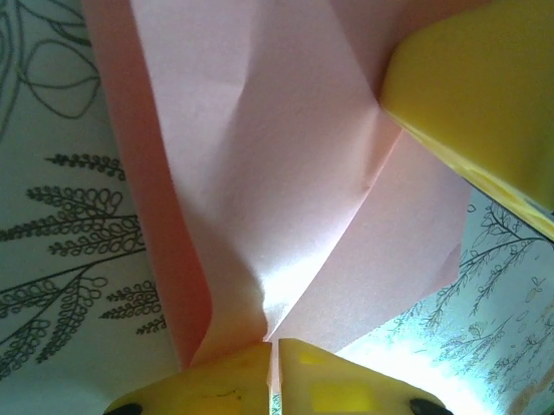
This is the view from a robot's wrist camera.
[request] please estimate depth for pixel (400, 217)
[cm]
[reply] I'd estimate 10.6 centimetres.
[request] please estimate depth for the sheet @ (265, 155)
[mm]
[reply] Depth: 73 millimetres.
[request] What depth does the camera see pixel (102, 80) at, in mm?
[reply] The camera is 54 millimetres from pixel (102, 80).
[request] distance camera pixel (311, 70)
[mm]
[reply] 72 millimetres or so.
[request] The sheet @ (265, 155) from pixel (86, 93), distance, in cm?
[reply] It's about 3.2 centimetres.
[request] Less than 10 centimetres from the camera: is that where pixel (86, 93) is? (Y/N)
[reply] Y
